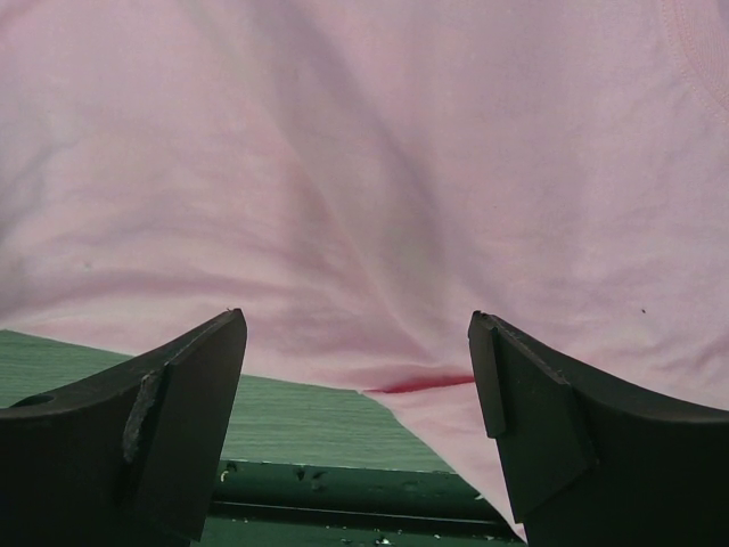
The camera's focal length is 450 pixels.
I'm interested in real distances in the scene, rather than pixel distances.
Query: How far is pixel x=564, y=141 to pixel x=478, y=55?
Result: 58 mm.
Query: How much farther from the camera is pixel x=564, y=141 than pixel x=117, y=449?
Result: 138 mm.
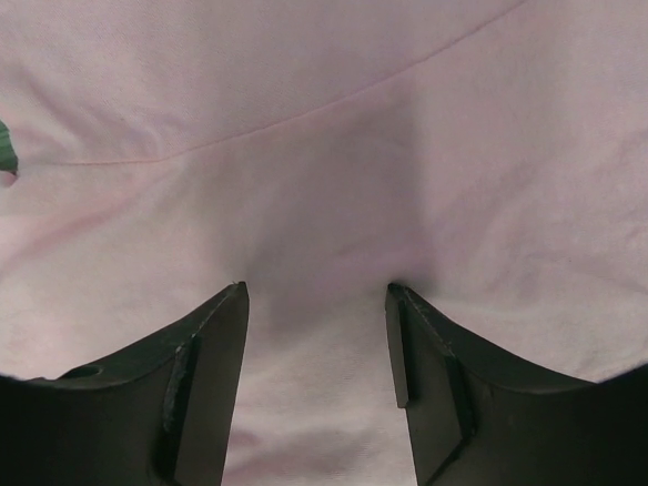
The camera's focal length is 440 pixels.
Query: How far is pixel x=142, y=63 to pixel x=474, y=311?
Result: 136 mm.
